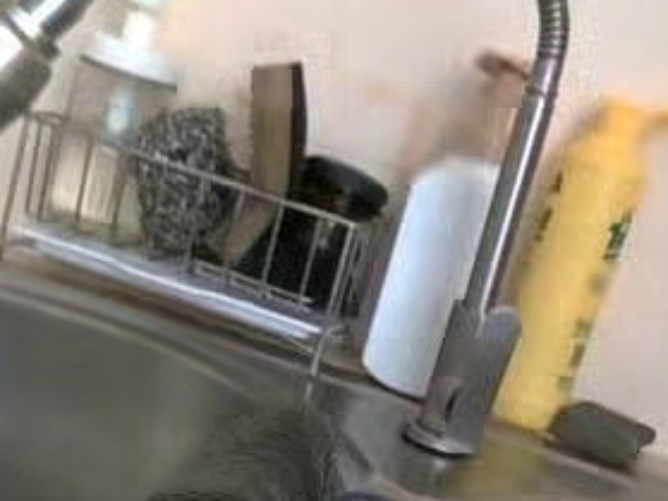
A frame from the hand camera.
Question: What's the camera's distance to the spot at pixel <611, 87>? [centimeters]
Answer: It's roughly 54.3 cm from the lens.

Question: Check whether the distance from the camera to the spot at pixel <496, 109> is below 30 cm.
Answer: nope

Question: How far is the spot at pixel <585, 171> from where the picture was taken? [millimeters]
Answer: That's 513 mm.

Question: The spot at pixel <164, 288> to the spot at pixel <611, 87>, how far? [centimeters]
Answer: Just about 27.0 cm.

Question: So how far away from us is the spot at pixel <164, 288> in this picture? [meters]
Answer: Estimated at 0.530 m.

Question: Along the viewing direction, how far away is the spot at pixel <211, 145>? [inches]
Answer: About 21.0 in.

